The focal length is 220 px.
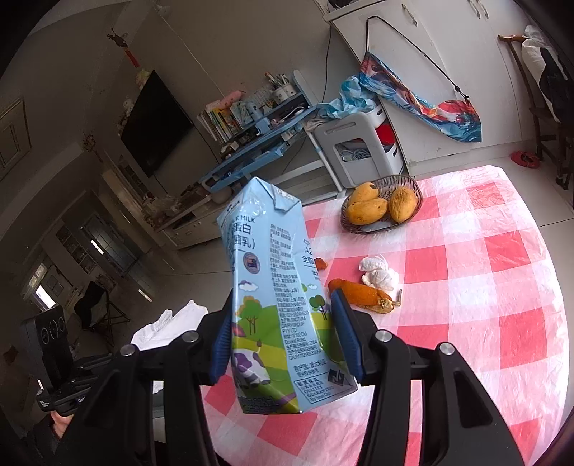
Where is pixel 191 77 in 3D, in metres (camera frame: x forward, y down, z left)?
(1.260, -1.281, 0.746)

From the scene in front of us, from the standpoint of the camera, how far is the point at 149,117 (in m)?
1.603

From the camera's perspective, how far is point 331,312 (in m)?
0.114

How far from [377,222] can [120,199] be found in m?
4.452

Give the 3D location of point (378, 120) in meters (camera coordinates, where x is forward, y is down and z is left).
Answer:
(0.899, -0.591, -0.448)

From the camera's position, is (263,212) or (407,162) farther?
(407,162)

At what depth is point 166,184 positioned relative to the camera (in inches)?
93.46

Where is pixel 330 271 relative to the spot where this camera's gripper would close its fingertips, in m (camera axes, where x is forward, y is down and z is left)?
(0.192, 0.010, -0.063)

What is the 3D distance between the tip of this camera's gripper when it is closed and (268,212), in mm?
57

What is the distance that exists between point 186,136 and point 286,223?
6.811ft

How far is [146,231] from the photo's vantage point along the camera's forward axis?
365.6 cm

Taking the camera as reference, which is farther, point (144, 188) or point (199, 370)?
point (144, 188)

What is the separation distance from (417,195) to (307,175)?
53.24 inches

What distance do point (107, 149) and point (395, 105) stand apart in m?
3.733

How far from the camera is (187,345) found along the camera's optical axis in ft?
0.225

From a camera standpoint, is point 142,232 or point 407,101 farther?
point 142,232

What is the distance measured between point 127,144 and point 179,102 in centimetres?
116.0

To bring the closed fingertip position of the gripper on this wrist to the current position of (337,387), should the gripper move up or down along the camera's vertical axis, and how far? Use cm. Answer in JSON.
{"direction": "down", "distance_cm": 3.0}

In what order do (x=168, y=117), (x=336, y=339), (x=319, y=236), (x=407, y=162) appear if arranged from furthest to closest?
(x=168, y=117) > (x=407, y=162) > (x=319, y=236) > (x=336, y=339)

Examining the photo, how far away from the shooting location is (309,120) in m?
1.114

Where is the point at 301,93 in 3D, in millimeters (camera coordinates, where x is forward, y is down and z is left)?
(1074, -852, -83)

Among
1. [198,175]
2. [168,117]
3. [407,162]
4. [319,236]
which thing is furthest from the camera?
[198,175]

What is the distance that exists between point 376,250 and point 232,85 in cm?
156.3

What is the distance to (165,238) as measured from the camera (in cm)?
255.8

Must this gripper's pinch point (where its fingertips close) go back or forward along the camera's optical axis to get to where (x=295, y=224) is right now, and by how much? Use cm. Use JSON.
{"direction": "forward", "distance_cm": 2.2}

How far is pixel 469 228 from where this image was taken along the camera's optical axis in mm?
217

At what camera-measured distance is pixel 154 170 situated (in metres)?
2.167
